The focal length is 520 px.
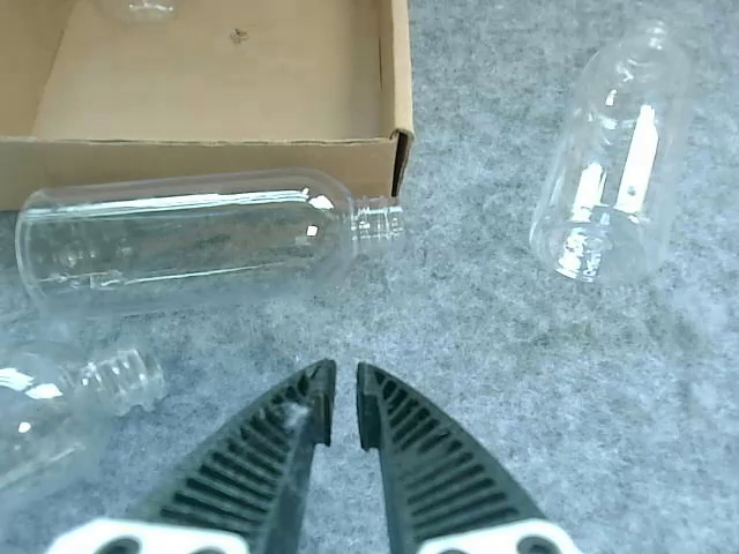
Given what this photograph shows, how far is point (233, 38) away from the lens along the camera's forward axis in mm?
230

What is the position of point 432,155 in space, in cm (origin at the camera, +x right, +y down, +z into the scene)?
(2.0, -4.8, 20.6)

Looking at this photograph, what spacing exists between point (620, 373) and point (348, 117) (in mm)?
139

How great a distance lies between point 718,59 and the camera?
237 millimetres

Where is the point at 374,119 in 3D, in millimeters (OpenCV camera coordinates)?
(-3, -64, 212)

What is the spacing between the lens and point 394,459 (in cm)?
9.2

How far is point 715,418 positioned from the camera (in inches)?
6.41

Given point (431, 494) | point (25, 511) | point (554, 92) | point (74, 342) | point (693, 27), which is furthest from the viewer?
point (693, 27)

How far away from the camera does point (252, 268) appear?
17.0 cm

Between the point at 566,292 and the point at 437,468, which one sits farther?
the point at 566,292

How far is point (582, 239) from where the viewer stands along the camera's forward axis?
19.0 cm

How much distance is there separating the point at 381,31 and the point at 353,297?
11.3cm

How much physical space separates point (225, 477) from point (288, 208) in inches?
3.50

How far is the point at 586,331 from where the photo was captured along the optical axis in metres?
0.17

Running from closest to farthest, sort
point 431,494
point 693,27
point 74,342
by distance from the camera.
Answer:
point 431,494 < point 74,342 < point 693,27

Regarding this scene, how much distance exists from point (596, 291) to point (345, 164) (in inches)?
3.79

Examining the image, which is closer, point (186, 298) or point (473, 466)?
point (473, 466)

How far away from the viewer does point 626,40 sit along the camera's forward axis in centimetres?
24.0

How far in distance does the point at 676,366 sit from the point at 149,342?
170mm

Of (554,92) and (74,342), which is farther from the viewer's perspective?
(554,92)

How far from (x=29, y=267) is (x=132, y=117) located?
8.5cm

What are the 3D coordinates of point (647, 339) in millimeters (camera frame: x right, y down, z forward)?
(88, 21, 174)

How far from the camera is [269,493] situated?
0.09 metres
